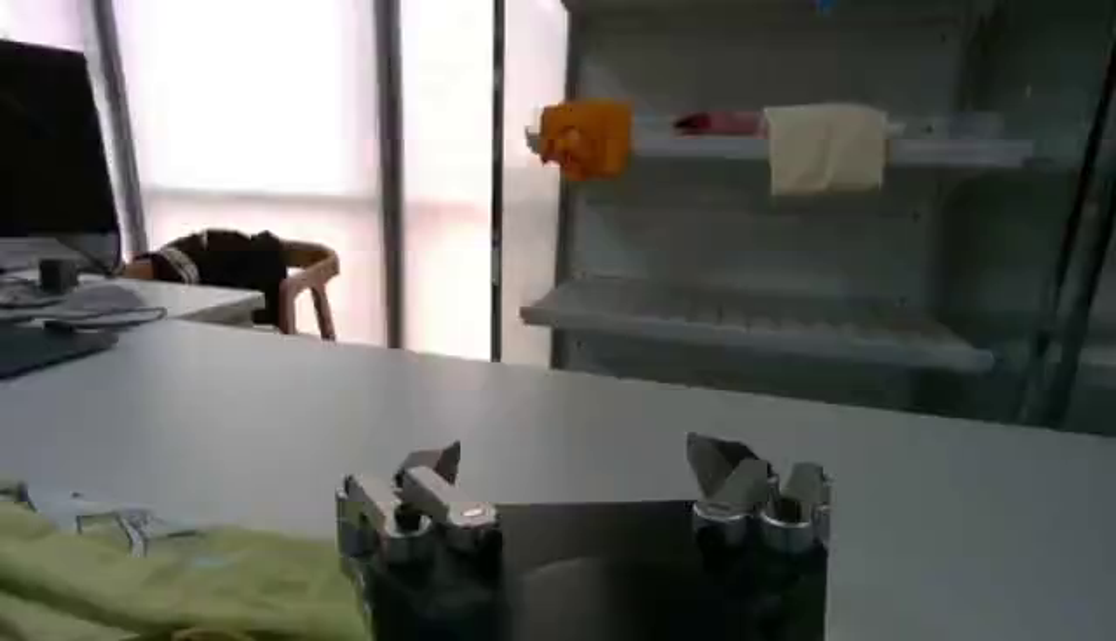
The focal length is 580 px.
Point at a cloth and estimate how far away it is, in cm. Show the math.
Position in the image: (827, 138)
Endpoints: (769, 149), (886, 149)
Size in the image = 886 − 769 = 117 px
Actual size ≈ 19.7 cm
Distance from the camera = focal length × actual size ÷ size in the image = 580 × 19.7 ÷ 117 = 97.7 cm
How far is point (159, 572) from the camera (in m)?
0.318
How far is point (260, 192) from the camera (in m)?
2.171
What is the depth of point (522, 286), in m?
1.414
